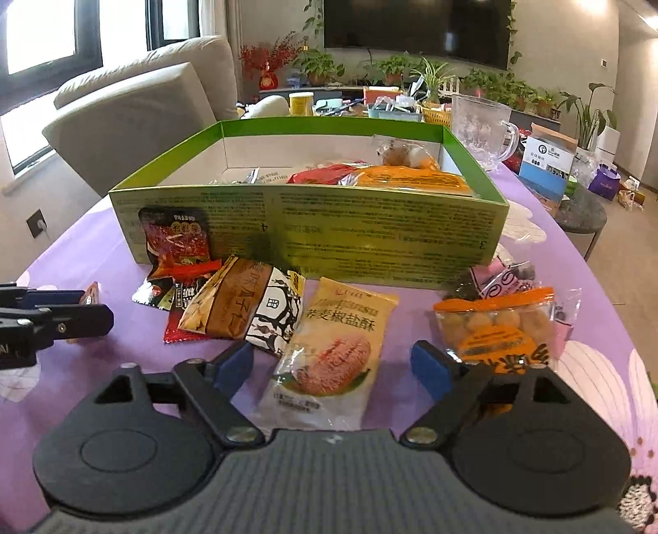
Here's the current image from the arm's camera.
[request] Which sits further from the lens, the surface at (x=135, y=48) or the surface at (x=540, y=355)?
[reply] Looks like the surface at (x=135, y=48).
[request] The surface at (x=265, y=14) and the surface at (x=343, y=371): which is further from the camera?
[reply] I'd go with the surface at (x=265, y=14).
[request] how much behind the surface at (x=260, y=423) is the surface at (x=461, y=171)
Give it in centimeters.
[reply] Roughly 11.3 cm farther from the camera.
[request] dist the surface at (x=397, y=348) to the surface at (x=265, y=14) in centimeters?
[reply] Approximately 277.2 cm.
[request] distance camera the surface at (x=397, y=348)
Give it in centimeters.
[reply] The surface at (x=397, y=348) sits about 16.0 cm away.
